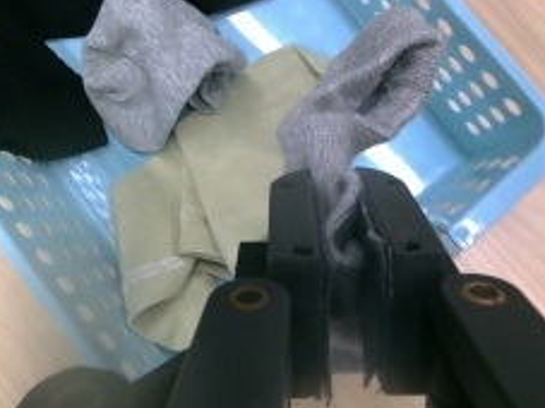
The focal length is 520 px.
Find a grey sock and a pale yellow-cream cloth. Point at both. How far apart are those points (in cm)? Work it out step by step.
Grey sock: at (162, 66), depth ≈ 25.3 cm
Pale yellow-cream cloth: at (190, 200), depth ≈ 28.0 cm
Offset in the image plane ≈ 6.7 cm
Depth offset = 28.0 - 25.3 = 2.7 cm
Straight-line distance = √(offset in the image plane² + depth offset²) = √(6.7² + 2.7²) = 7.2 cm
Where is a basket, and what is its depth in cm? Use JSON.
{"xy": [49, 214], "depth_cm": 25.4}
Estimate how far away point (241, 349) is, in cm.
6.1
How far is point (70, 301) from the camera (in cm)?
21.9
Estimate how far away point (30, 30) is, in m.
0.291
